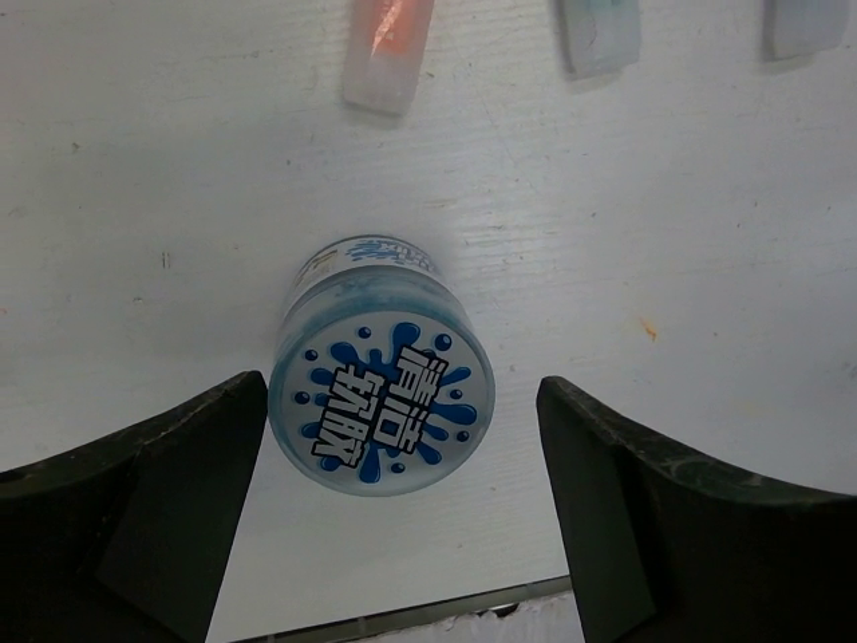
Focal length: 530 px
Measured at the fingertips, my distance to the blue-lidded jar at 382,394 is 0.007 m.
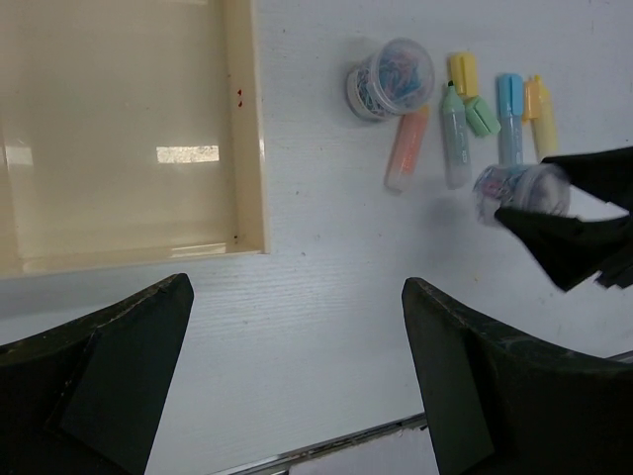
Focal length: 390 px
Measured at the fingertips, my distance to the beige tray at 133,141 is 0.214 m.
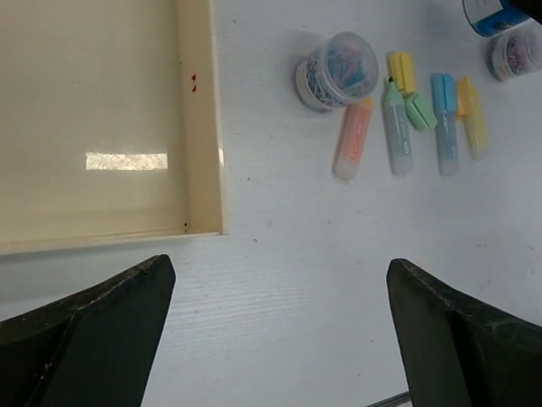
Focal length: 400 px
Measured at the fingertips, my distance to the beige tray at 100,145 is 0.213 m.
